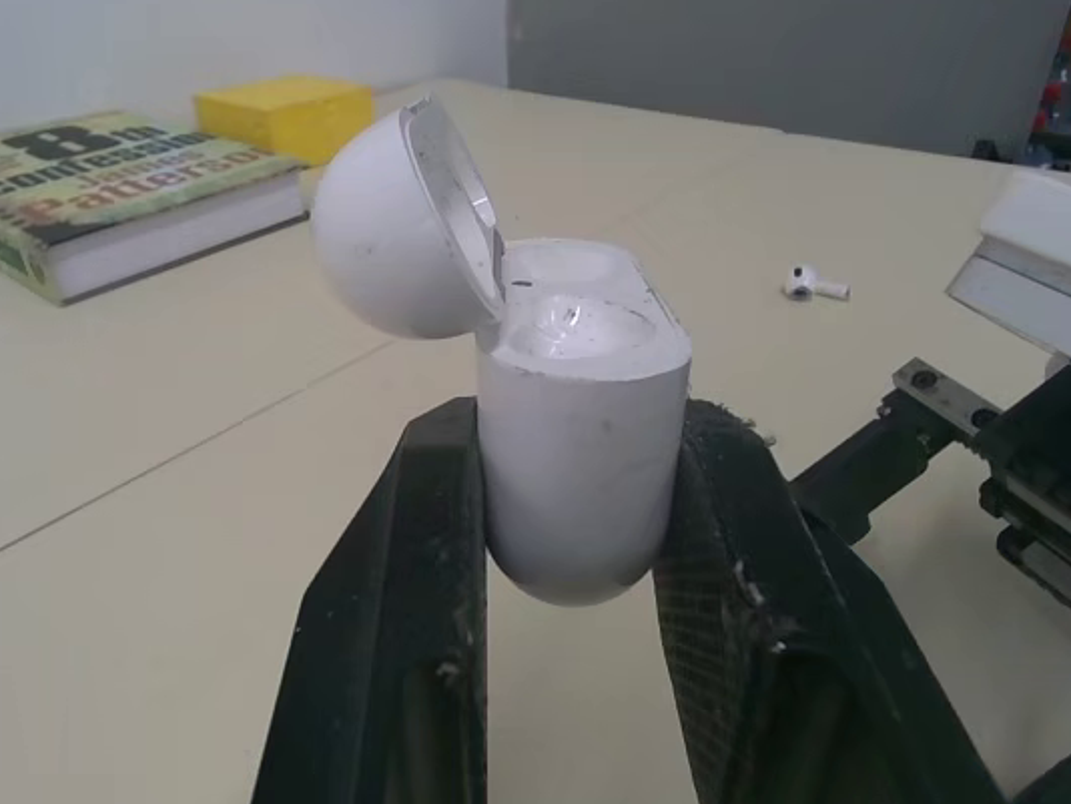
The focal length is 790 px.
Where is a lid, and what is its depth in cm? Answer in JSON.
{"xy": [404, 217], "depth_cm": 6.5}
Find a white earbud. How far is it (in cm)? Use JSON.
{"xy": [805, 285], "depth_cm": 37.6}
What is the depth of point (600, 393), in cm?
6.8
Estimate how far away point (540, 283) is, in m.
0.077
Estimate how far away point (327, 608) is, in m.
0.063
